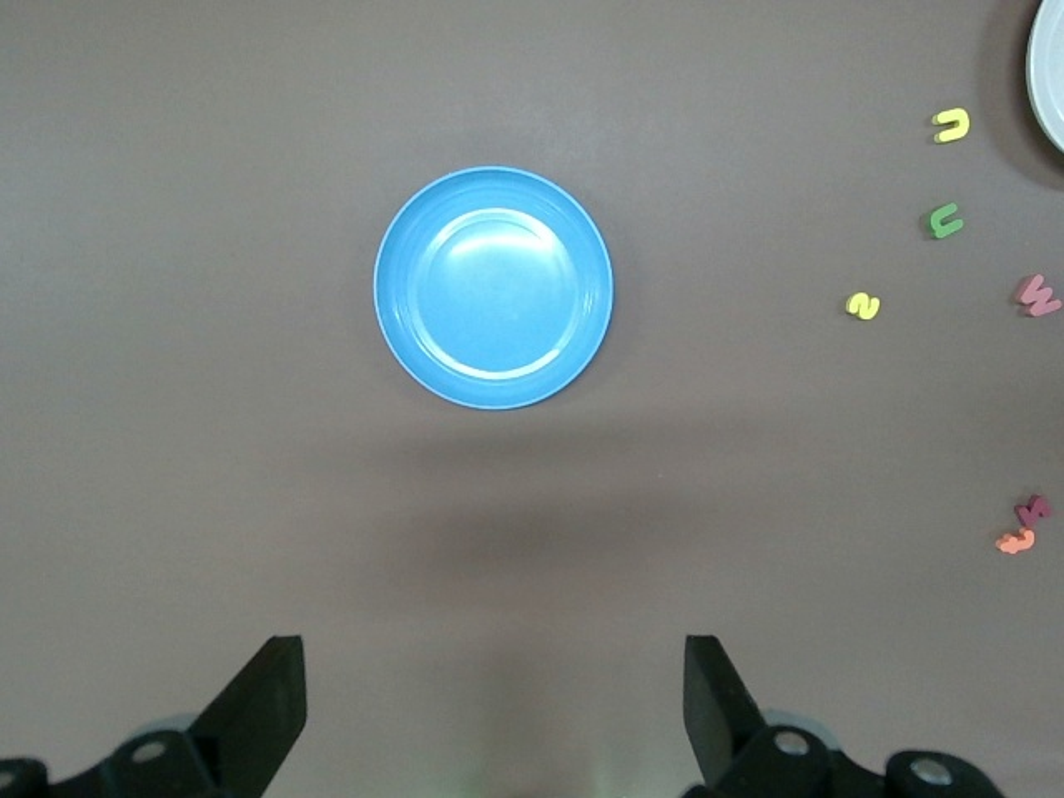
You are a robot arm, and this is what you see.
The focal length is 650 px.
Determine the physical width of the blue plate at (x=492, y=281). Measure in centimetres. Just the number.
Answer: 19.6
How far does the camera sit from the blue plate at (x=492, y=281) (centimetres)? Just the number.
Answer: 54.5
